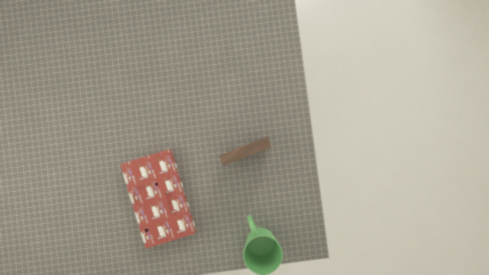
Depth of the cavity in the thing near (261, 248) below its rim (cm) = 9.7
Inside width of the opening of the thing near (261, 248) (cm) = 8.4
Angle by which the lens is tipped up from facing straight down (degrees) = 1
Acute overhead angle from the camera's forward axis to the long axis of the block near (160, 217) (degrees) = 17
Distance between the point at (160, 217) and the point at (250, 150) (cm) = 28.5
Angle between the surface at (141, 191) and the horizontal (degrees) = 1
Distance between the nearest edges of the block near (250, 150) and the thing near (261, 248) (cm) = 13.4
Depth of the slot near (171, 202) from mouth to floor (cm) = 0.4
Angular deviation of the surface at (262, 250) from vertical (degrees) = 89
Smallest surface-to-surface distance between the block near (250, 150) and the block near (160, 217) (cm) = 11.8
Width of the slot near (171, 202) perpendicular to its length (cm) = 1.6
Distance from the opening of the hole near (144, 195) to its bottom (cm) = 0.4
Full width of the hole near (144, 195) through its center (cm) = 5.4
